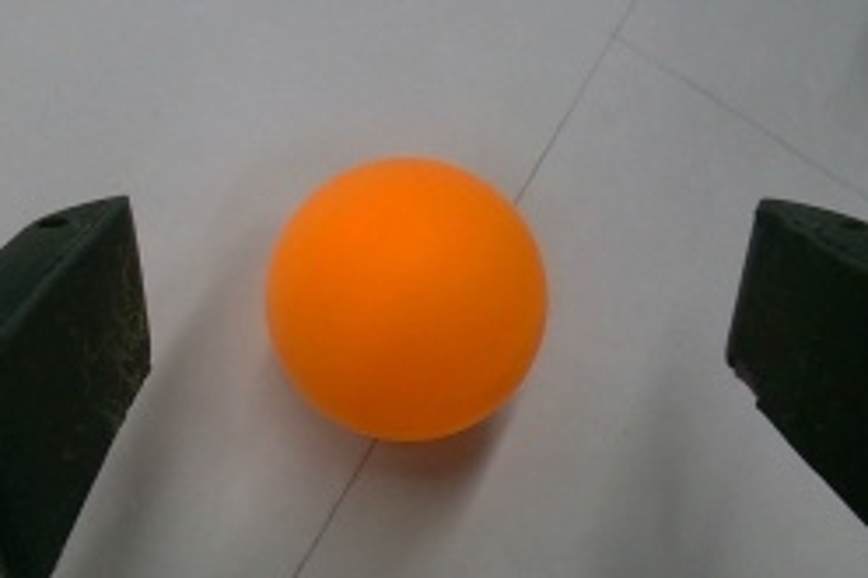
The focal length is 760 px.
### Edge to edge, how wide is the orange ball, in inches?
approximately 1.5 in

### Can you tell how far the orange ball is from the camera, in inches?
approximately 3.6 in

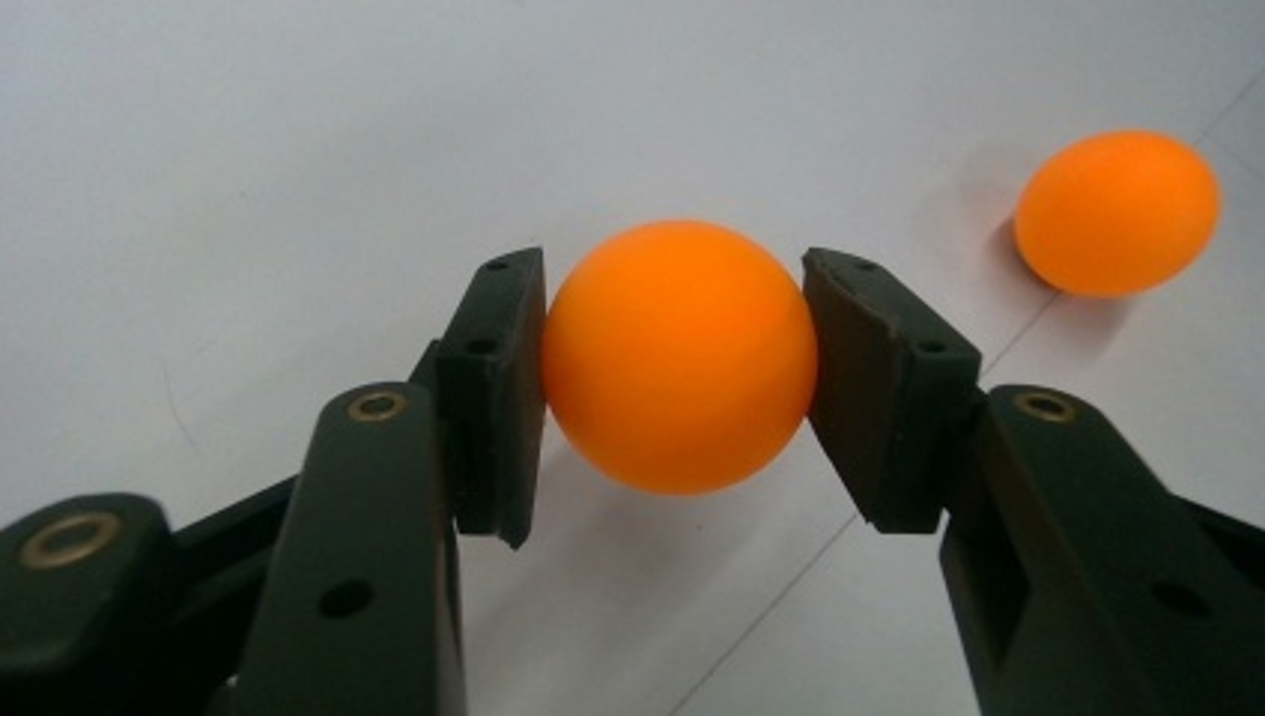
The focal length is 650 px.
### Edge to edge, how wide is the ball, in inches?
approximately 1.6 in

### Can you tell how far the ball is from the camera, in inches?
approximately 3.4 in

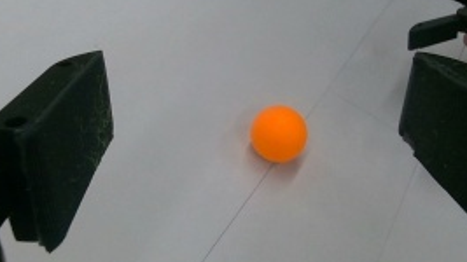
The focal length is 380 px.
### Can you tell how far the ball is from the camera, in inches?
approximately 10.0 in

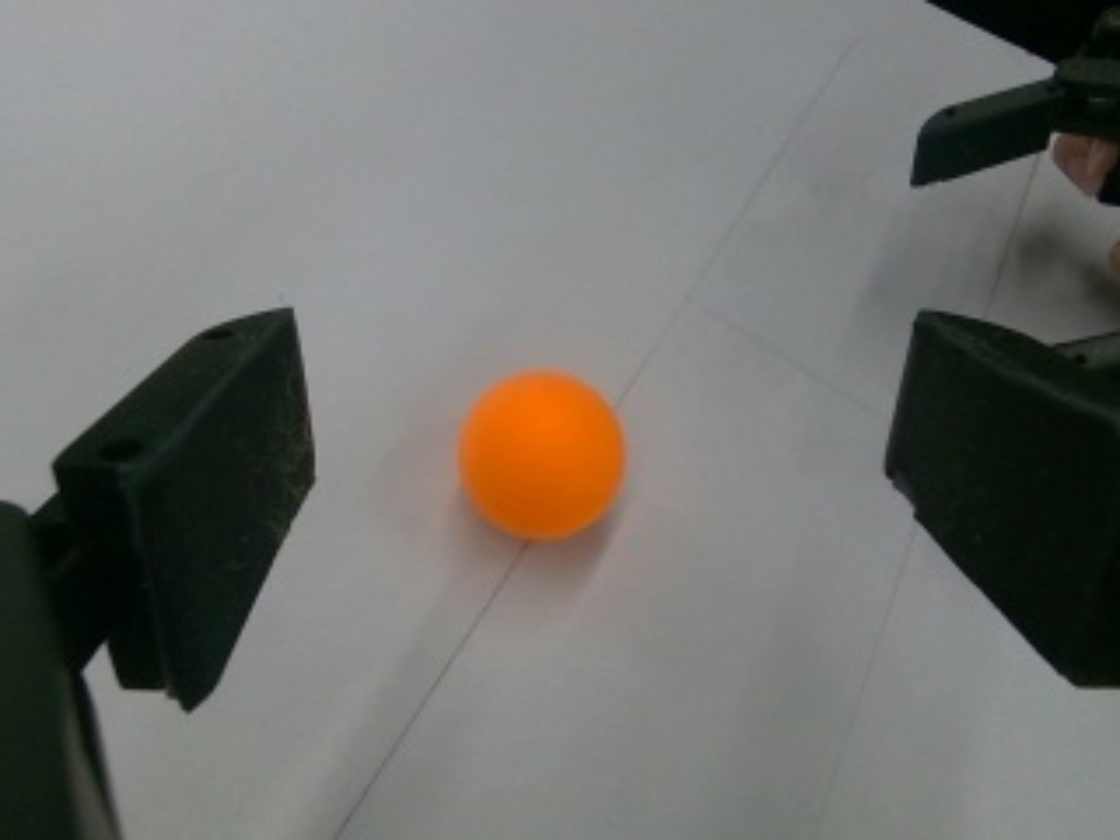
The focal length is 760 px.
### Can you tell how far the orange ball is from the camera, in inches?
approximately 6.5 in

